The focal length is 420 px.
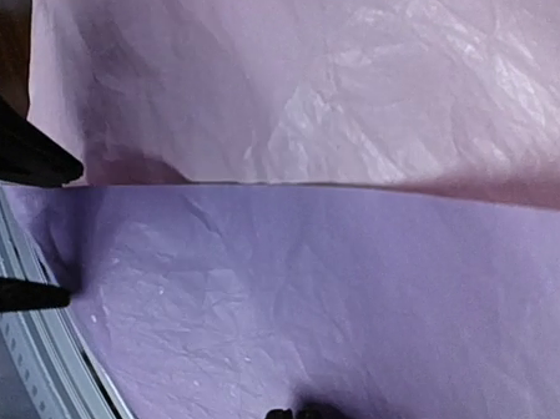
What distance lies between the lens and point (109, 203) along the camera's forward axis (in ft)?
0.413

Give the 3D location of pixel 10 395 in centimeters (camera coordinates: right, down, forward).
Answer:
(-21.2, 14.7, 26.5)

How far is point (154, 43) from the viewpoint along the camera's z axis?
0.344ft

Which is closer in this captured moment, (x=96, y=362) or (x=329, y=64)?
(x=329, y=64)

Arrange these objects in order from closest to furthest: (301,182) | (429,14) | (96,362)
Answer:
(429,14) → (301,182) → (96,362)

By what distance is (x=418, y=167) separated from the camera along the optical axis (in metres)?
0.068

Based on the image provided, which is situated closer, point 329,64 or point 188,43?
point 329,64

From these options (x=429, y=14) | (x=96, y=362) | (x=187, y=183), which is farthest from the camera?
(x=96, y=362)

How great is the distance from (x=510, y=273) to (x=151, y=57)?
0.327ft

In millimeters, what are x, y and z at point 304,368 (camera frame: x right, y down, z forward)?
(5, 35, 89)

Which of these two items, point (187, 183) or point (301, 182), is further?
point (187, 183)

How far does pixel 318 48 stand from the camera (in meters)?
0.076

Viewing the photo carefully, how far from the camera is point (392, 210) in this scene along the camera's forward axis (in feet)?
0.237

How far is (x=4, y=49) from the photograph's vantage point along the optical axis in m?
0.193

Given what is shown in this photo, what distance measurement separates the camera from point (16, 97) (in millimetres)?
183

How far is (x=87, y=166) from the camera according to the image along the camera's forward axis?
0.135 metres

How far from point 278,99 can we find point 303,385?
63 mm

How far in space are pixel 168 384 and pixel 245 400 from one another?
0.030 m

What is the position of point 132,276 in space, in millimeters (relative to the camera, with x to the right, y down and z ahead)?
(-44, 20, 121)

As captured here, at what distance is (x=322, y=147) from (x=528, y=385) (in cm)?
5.8

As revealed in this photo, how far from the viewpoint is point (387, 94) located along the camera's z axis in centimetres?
6.9

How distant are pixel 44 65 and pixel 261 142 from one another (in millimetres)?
124

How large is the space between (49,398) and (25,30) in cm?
19.7
